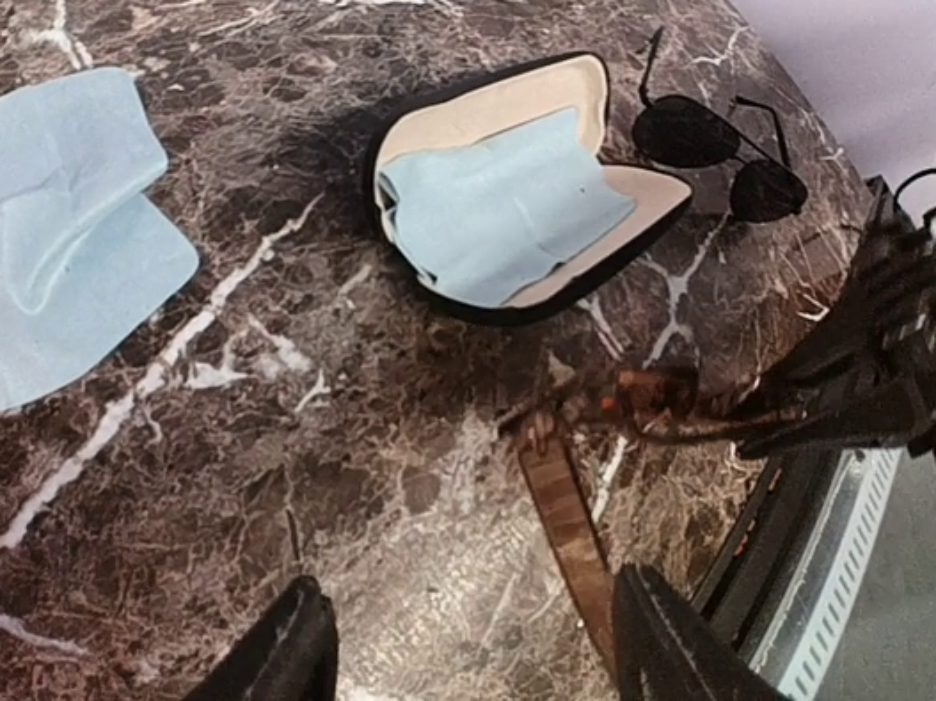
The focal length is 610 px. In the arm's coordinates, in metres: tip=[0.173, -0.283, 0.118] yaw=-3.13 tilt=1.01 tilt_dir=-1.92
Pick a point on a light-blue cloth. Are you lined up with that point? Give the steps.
Light-blue cloth: pixel (45, 256)
Going straight down, the gripper lands at: (313, 586)
Gap right in the picture ≈ -0.104 m
Gap up in the picture ≈ 0.089 m
Picture right, in the arm's axes = (cos(yaw), sin(yaw)) = (cos(-3.13), sin(-3.13)) = (-1.000, -0.012)
Picture up, in the arm's axes = (-sin(yaw), cos(yaw)) = (0.012, -1.000)
Move = gap right · picture right + gap up · picture up = -0.104 · (-1.000, -0.012) + 0.089 · (0.012, -1.000) = (0.105, -0.088) m
Target = tip + move = (0.173, -0.283) + (0.105, -0.088) = (0.278, -0.371) m
Length of the move = √(0.105² + (-0.088)²) = 0.137 m
Lined up (within 0.02 m)? 0.137 ≥ 0.02, so no
